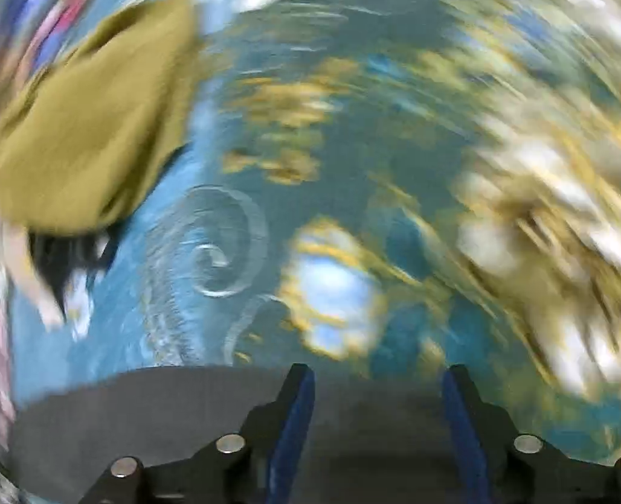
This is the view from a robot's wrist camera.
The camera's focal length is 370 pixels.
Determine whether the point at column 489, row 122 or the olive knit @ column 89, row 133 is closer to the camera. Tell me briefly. It looks like the point at column 489, row 122 is nearer.
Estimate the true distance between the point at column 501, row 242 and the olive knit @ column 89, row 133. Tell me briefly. Around 410 millimeters, point to point.
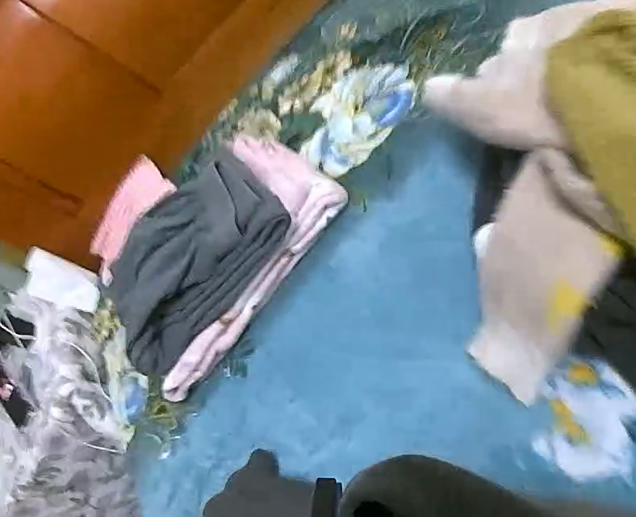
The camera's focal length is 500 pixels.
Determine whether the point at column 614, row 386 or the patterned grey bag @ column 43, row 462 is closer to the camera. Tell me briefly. It looks like the point at column 614, row 386 is nearer.
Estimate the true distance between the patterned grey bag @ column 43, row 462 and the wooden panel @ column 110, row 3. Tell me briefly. Around 805 millimeters, point to point.
